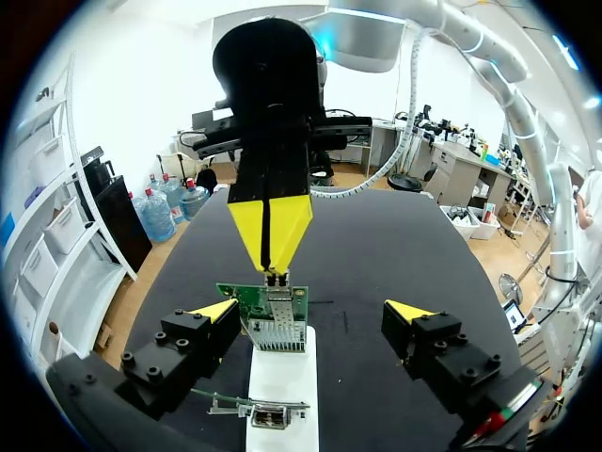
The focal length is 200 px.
| estimated depth of the spot at (404, 345) (m) | 0.077 |
| measured depth of the small green circuit board at pixel (264, 305) (m) | 0.134 |
| depth at the spot at (314, 290) (m) | 0.301 |
| depth at the spot at (285, 386) (m) | 0.179 |
| sensor-to-spot at (412, 181) distance (m) | 1.542 |
| range the small green circuit board at pixel (264, 305) to the spot at (412, 181) (m) | 1.756 |
| point-to-point distance the spot at (314, 290)–the spot at (404, 345) (m) | 0.231 |
| sensor-to-spot at (461, 205) distance (m) | 1.595 |
